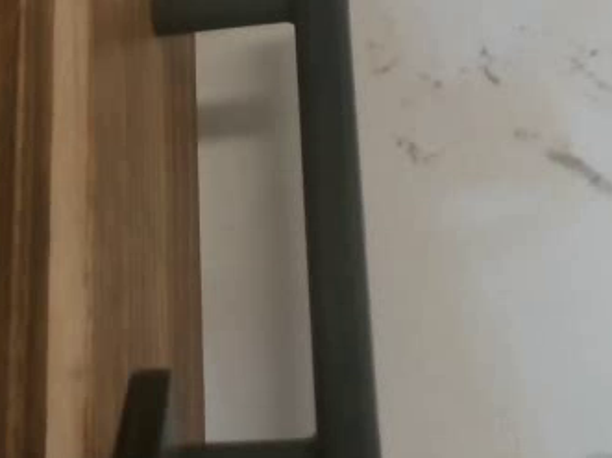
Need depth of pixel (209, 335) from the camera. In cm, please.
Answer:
Approximately 35.9cm
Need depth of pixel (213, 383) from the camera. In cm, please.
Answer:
Approximately 35.4cm
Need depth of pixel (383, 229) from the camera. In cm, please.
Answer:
Approximately 36.0cm
